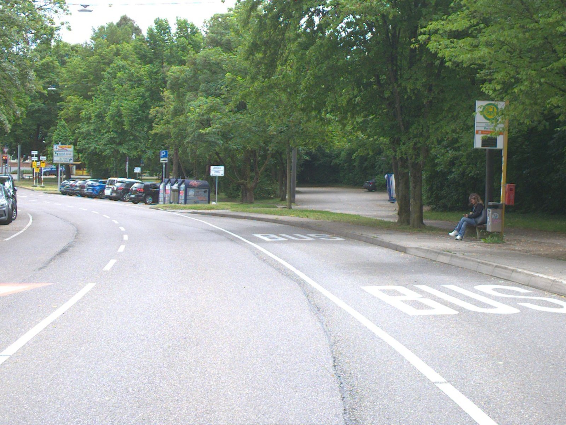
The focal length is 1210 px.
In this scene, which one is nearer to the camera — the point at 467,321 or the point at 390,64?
the point at 467,321

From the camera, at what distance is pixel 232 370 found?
32.6ft

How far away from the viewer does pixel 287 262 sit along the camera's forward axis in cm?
2263

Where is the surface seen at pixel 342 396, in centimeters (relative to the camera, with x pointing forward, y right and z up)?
(880, 43, -132)

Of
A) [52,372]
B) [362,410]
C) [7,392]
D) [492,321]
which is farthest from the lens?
[492,321]

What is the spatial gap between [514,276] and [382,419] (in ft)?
37.3

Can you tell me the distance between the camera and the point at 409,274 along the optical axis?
19693 millimetres

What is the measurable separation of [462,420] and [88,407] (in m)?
2.53

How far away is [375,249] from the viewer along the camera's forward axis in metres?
26.6

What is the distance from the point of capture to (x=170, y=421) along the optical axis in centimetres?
784

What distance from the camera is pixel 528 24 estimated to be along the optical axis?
2279cm

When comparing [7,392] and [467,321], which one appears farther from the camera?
[467,321]

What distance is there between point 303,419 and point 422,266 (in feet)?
45.1

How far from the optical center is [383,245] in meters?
28.2

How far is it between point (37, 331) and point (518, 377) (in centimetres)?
511

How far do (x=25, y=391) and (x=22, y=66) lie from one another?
30.8 meters

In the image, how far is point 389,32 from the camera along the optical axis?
3597 cm

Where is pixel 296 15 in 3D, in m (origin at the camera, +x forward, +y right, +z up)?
(41.41, 0.48, 6.69)

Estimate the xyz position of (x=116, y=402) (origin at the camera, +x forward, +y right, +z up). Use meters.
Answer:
(8.52, -1.17, -1.33)

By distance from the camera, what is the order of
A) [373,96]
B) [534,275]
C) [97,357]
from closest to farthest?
[97,357]
[534,275]
[373,96]

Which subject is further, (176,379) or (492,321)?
(492,321)

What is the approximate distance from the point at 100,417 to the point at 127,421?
7.7 inches

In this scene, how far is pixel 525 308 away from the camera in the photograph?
14740mm
